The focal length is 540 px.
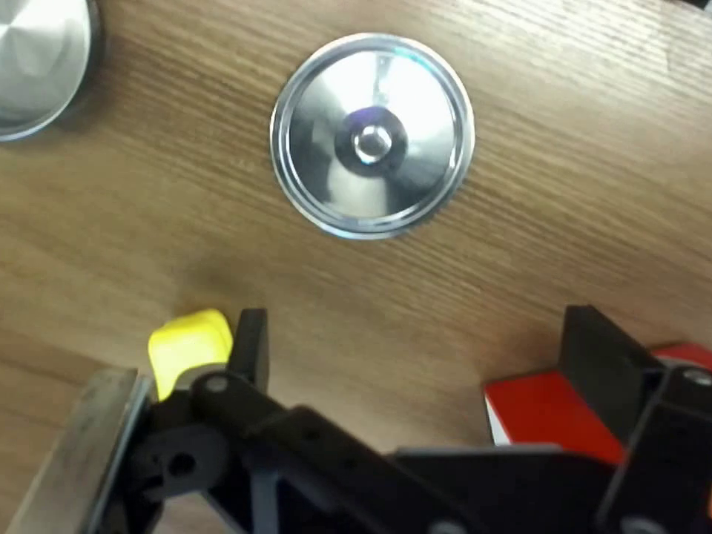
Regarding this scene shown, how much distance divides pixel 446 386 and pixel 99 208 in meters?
0.21

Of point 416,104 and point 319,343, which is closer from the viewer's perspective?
point 416,104

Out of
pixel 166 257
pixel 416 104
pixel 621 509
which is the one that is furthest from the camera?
pixel 166 257

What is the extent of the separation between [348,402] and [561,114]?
7.41 inches

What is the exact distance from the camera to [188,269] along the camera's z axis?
28.5 cm

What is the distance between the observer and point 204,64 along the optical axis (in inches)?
9.99

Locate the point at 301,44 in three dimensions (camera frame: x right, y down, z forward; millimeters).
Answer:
(-25, -104, 252)

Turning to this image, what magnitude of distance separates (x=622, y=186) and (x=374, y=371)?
0.521 feet

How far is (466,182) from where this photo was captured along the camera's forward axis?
0.897ft

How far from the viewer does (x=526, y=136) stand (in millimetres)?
267

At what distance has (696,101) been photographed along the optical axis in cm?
26.3

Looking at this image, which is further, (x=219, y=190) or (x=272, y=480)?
(x=219, y=190)

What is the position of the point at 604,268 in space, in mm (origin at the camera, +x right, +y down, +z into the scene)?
(128, 1, 289)

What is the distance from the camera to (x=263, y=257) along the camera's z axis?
28.4 centimetres

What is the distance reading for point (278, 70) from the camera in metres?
0.26

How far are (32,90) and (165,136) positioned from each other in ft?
0.21

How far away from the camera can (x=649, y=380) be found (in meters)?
0.12

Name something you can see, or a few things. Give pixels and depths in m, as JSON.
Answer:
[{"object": "lid", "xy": [371, 181], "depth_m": 0.270}]
